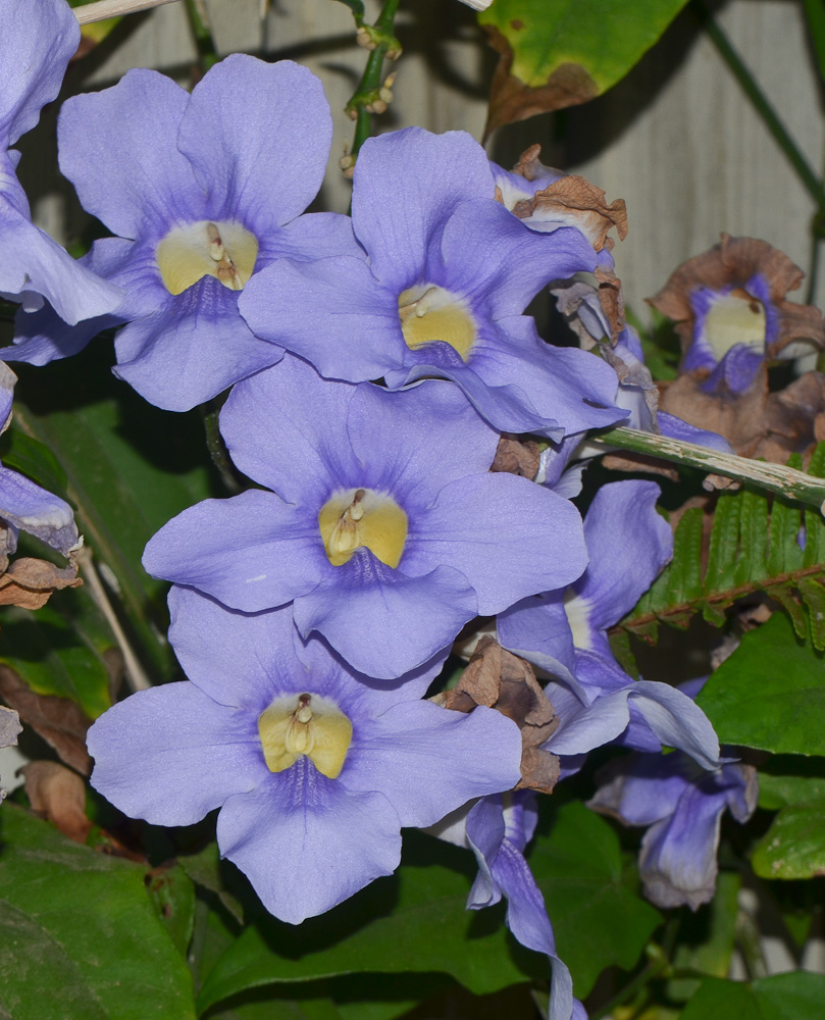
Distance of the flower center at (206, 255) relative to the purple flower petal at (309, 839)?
10.1 centimetres

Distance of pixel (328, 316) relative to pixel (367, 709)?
6.4 centimetres

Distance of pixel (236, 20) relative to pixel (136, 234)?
10.7 centimetres

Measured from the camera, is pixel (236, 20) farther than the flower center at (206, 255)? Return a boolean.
True

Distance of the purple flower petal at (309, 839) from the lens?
25.6 centimetres

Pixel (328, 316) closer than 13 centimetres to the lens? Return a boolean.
False

